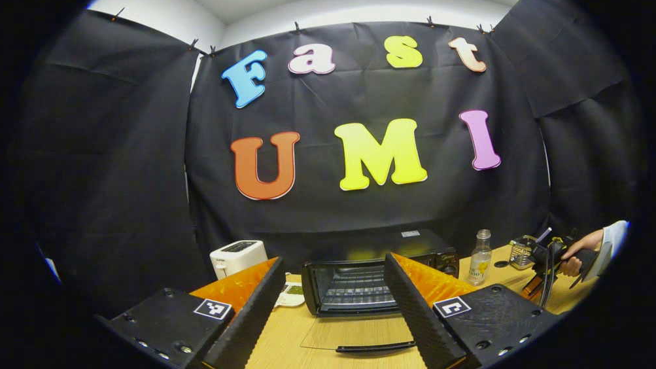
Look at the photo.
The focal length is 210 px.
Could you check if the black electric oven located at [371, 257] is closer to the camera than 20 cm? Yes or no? No.
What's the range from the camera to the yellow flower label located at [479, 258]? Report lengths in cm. 39.0 cm.
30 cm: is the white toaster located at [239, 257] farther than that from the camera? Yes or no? Yes.
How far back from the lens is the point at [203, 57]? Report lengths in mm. 819 mm.
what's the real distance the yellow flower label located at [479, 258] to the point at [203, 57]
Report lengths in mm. 1559 mm.
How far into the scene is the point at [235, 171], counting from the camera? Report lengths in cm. 81.9 cm.
